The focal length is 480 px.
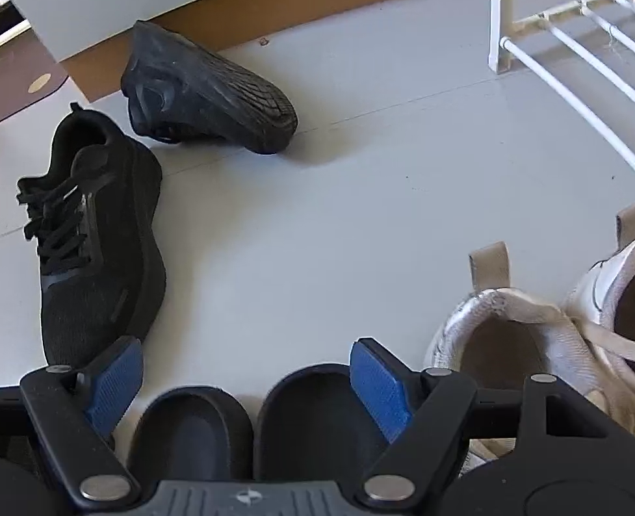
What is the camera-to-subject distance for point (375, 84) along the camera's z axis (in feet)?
1.634

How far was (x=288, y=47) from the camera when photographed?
0.581m

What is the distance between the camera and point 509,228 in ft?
1.208

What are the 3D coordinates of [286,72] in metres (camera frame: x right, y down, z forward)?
(-0.034, -0.224, 0.552)

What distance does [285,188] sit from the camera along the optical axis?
1.486 ft

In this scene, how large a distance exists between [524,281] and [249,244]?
0.236m

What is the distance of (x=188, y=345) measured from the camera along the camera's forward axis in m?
0.387

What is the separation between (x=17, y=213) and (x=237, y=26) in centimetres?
39.4

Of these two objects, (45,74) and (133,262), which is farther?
(45,74)

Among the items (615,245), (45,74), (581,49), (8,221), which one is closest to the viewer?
(615,245)

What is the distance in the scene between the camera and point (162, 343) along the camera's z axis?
39.4 cm

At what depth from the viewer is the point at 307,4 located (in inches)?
22.61

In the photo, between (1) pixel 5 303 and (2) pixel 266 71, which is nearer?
(1) pixel 5 303

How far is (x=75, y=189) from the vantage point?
38.3cm

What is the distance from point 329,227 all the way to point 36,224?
0.260 metres

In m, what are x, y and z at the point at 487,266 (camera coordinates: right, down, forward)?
(0.084, 0.005, 0.229)

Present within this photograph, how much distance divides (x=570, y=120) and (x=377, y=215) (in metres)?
0.217

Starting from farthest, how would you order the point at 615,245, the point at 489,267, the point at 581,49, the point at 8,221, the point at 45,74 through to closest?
1. the point at 45,74
2. the point at 8,221
3. the point at 581,49
4. the point at 615,245
5. the point at 489,267

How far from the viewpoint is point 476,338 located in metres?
0.254

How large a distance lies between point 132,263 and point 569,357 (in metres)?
0.345

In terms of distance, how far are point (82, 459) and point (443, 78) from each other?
0.502 m

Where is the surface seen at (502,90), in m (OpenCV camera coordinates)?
(0.194, -0.166, 0.448)

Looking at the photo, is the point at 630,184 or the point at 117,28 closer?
the point at 630,184
